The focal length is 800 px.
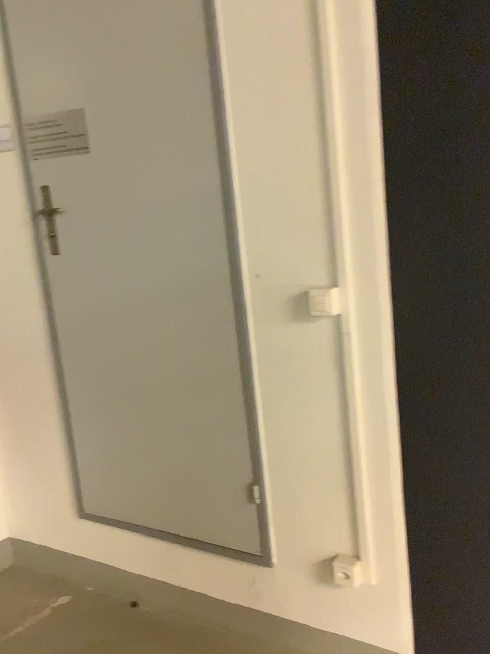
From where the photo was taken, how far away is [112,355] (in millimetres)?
2632

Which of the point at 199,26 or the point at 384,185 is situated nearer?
the point at 384,185

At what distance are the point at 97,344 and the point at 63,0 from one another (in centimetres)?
107

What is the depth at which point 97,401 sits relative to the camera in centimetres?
272

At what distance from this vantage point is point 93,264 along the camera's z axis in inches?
102

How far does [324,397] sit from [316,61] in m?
0.88

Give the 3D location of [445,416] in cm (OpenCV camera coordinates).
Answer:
(50, 23, 205)

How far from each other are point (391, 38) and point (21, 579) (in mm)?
2382

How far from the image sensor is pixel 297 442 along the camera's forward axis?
2.32 metres

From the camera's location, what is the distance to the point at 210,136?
87.2 inches

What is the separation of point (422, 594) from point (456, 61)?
4.51 feet

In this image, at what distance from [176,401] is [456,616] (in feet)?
3.32

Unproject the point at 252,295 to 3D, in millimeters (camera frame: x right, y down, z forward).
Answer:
(20, -89, 2287)

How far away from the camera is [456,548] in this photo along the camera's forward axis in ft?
6.93

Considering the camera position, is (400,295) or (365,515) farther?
(365,515)

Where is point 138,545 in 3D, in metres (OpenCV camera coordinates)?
(-0.37, 0.77, 2.81)

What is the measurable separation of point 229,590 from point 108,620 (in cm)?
47

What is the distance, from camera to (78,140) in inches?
98.3

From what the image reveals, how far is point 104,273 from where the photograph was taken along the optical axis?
101 inches

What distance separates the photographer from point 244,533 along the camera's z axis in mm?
2490
